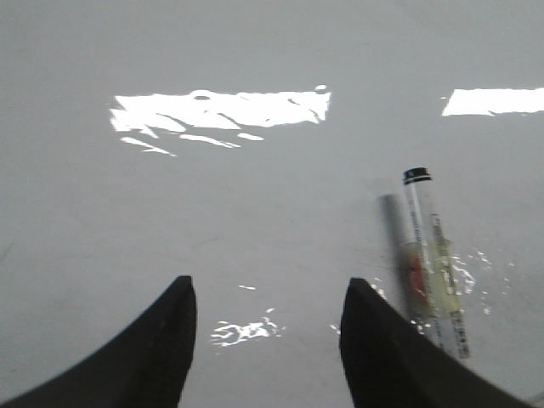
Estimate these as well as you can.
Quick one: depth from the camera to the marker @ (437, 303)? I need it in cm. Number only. 23.2
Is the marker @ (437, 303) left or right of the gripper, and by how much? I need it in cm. 9.2 right
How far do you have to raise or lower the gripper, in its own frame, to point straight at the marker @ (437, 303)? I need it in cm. 7.0 down
